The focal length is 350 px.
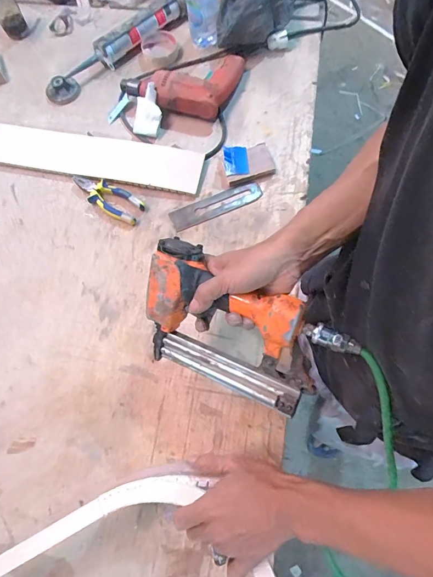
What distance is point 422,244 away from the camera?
270 mm

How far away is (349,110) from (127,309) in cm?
168.4

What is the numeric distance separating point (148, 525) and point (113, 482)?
0.078 m

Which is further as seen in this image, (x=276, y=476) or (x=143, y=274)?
(x=143, y=274)

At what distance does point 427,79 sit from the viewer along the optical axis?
25.2cm

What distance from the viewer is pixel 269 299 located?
0.404 metres

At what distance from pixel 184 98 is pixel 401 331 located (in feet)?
1.957

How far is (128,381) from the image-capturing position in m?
0.574

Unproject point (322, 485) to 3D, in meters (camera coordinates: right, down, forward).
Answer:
(0.107, 0.200, 0.365)

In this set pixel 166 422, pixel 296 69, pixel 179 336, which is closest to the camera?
pixel 179 336

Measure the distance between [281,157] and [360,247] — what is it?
1.205ft

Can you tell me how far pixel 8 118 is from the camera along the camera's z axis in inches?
28.41

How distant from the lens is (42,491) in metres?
0.523

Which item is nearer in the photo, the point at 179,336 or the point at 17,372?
the point at 179,336

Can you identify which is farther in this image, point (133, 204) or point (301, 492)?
point (133, 204)

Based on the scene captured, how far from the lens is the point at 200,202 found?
0.663 metres

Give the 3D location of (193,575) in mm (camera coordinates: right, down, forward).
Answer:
(-31, 392, 491)

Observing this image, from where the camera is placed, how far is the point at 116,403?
1.856 feet

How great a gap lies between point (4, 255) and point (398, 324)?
25.48 inches

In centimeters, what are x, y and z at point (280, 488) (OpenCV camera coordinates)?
(6.7, 21.2, 38.0)

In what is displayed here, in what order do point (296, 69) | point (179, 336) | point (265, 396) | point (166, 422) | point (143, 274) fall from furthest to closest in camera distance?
point (296, 69) > point (143, 274) > point (166, 422) > point (179, 336) > point (265, 396)

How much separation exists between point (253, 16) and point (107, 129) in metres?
0.375

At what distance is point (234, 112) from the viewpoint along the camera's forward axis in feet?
2.366
